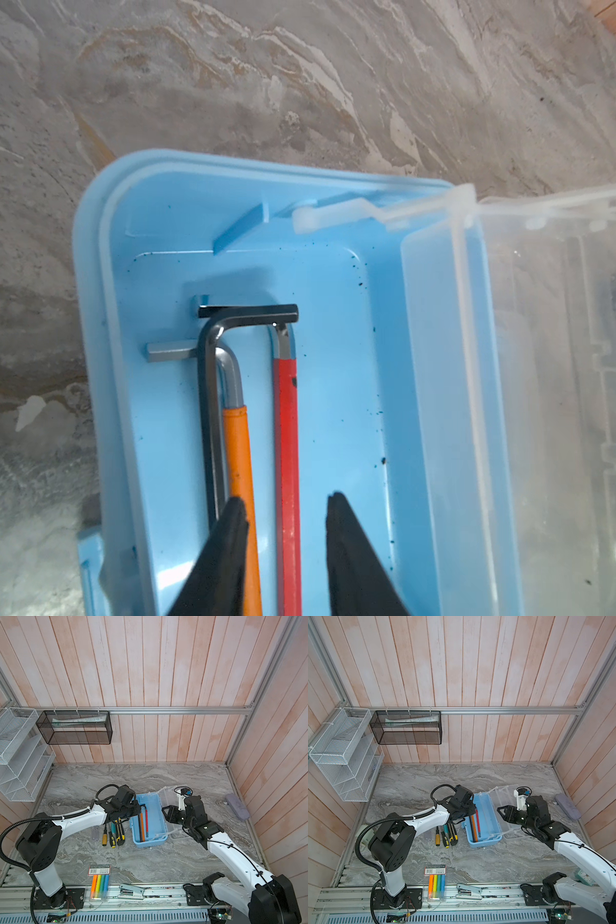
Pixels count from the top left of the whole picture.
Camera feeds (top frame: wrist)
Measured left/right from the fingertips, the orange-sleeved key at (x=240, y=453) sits 1.9 cm to the left.
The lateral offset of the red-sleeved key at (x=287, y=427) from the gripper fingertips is 0.2 cm to the right.
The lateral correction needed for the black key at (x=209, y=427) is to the left.
